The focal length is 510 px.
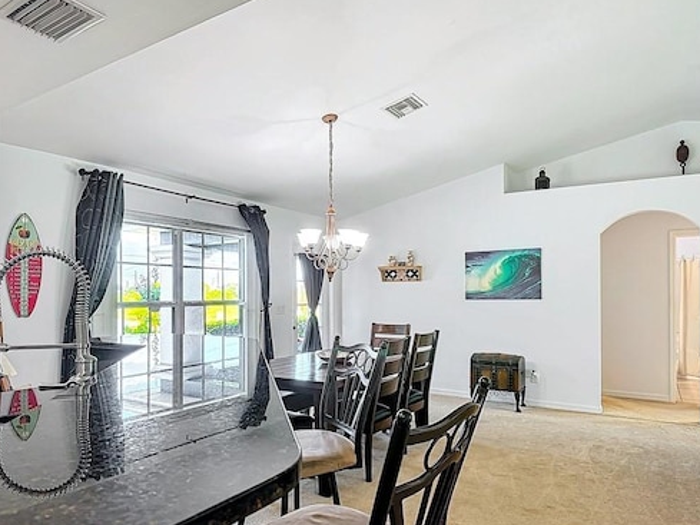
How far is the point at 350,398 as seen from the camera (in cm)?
278

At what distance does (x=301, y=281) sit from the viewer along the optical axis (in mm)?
6808

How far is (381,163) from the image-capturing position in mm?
5571

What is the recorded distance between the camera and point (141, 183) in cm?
476

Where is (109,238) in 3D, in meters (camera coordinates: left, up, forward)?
(2.00, 0.20, 4.23)

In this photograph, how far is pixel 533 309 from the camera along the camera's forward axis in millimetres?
5899

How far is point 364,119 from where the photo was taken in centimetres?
444

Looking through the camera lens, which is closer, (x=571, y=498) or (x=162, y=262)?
(x=571, y=498)

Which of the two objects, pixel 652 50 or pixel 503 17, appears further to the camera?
pixel 652 50

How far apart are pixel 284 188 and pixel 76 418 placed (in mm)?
4806

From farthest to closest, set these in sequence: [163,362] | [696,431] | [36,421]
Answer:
[696,431]
[163,362]
[36,421]

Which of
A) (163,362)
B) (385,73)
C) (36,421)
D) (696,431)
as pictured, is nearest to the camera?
(36,421)

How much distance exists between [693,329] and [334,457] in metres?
8.24

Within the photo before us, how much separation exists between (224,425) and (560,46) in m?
3.78

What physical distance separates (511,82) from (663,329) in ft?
13.2

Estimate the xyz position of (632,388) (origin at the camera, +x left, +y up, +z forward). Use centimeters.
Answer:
(-364, -163, 644)

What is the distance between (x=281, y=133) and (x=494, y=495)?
326 centimetres

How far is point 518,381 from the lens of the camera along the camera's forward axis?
555 cm

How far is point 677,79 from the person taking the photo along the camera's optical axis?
454 cm

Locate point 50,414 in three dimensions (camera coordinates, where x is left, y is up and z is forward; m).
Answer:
(0.73, -0.37, 1.22)

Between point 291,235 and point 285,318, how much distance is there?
43.4 inches

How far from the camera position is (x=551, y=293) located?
5.79 meters

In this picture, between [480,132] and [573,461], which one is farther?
[480,132]
